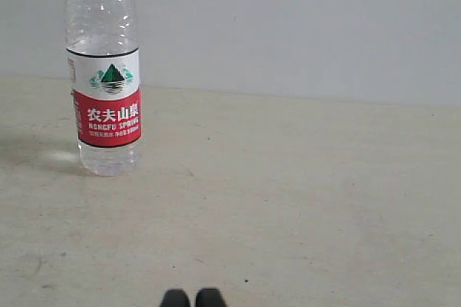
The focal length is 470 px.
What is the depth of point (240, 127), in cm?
57.9
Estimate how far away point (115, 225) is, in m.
0.418
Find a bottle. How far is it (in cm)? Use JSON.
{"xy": [100, 23], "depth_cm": 40.2}
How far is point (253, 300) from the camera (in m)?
0.352
